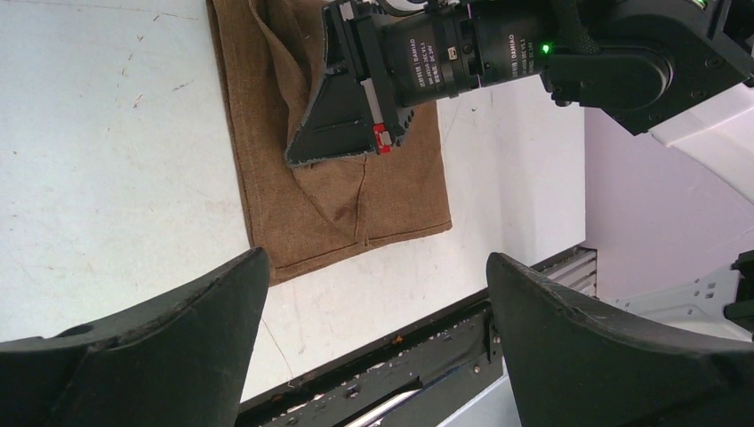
The napkin at (338, 218) lies ahead of the gripper tips, along the gripper axis, by 15.4 cm.
For alignment with the napkin at (338, 218), the direction of travel is left.
